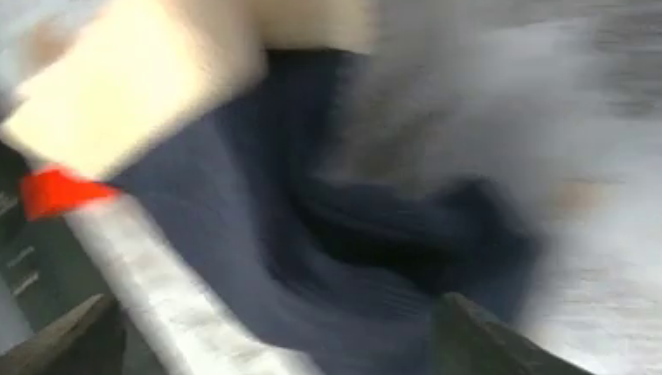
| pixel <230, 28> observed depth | 19 cm |
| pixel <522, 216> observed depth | 27 cm |
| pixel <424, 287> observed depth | 26 cm |
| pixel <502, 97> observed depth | 26 cm |
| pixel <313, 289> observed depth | 24 cm |
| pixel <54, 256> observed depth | 46 cm |
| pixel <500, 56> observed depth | 26 cm |
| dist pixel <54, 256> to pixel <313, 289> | 28 cm |
